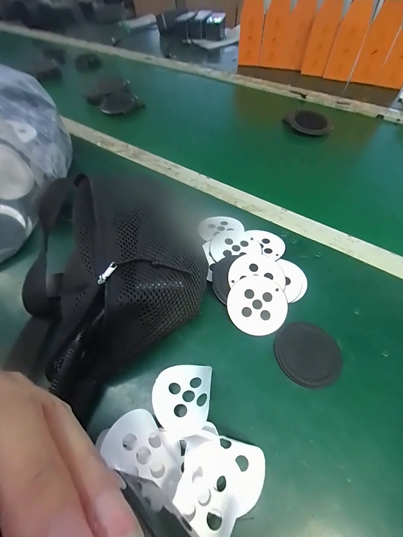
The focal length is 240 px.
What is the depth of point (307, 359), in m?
0.23
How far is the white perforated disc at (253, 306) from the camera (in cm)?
25.3
